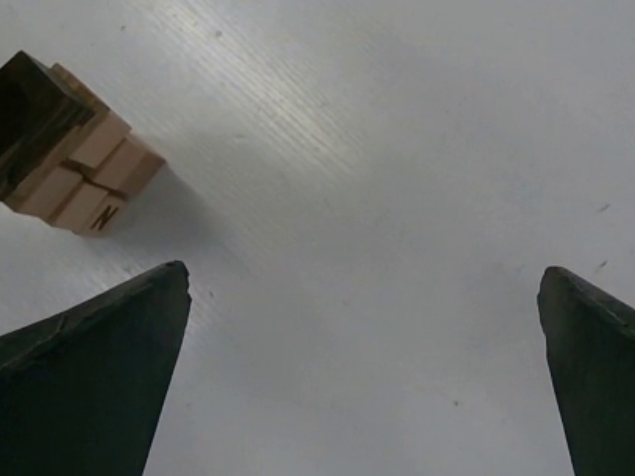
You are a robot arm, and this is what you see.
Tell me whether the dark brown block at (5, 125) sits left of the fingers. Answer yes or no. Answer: Yes.
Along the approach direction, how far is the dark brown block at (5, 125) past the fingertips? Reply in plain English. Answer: Looking down the gripper's axis, the fingertips are behind the dark brown block at (5, 125) by 106 mm.
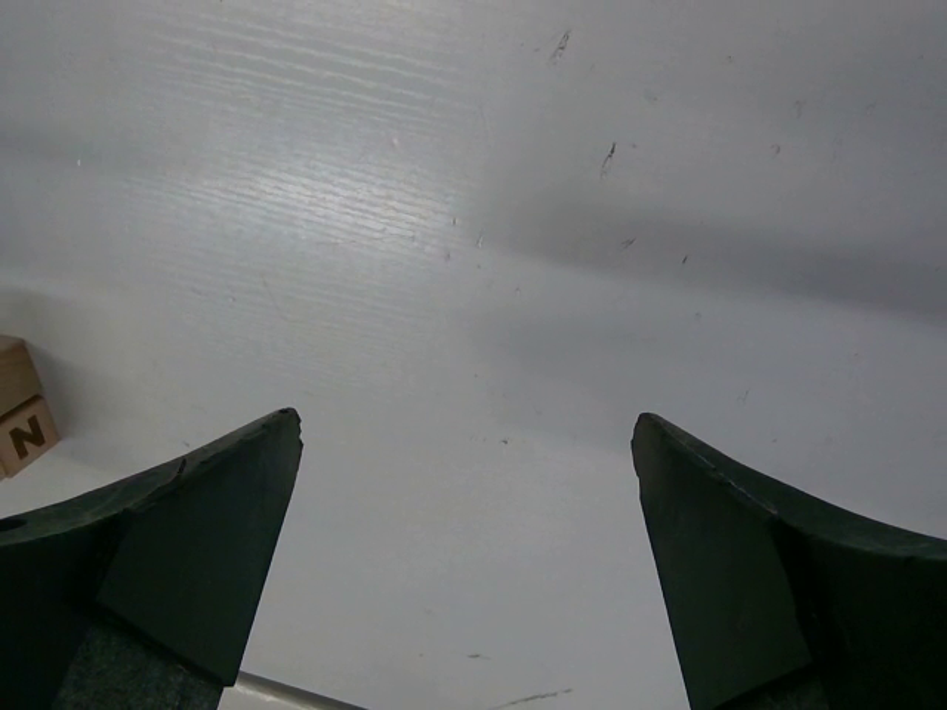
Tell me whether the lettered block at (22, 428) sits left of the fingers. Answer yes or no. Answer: Yes.
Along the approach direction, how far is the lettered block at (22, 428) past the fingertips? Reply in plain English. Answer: Looking down the gripper's axis, the fingertips are behind the lettered block at (22, 428) by 70 mm.
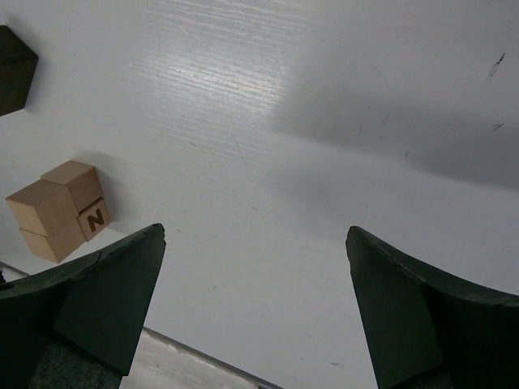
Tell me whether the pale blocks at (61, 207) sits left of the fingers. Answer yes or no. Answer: Yes.
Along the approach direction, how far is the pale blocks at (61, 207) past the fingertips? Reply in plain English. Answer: Looking down the gripper's axis, the fingertips are behind the pale blocks at (61, 207) by 66 mm.
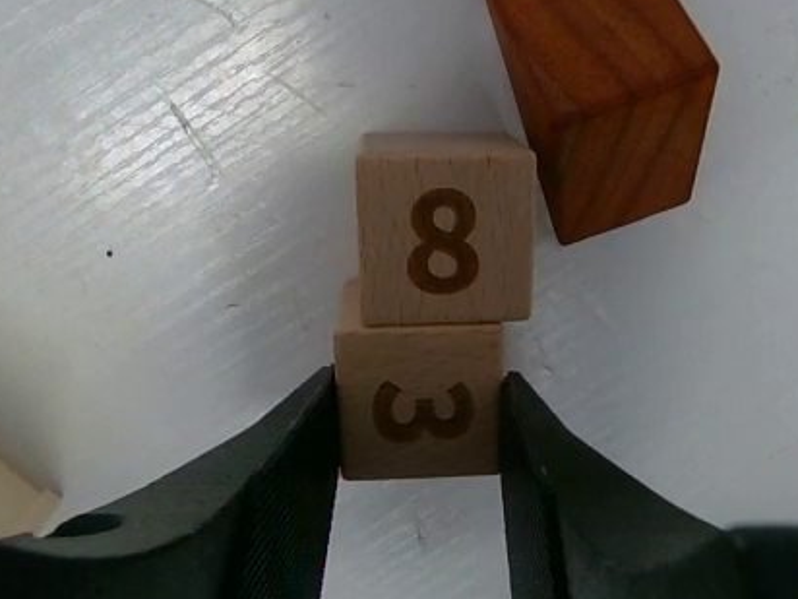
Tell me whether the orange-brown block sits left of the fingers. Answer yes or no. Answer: No.
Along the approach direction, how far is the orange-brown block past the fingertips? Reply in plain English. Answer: Looking down the gripper's axis, the fingertips are behind the orange-brown block by 27 mm.
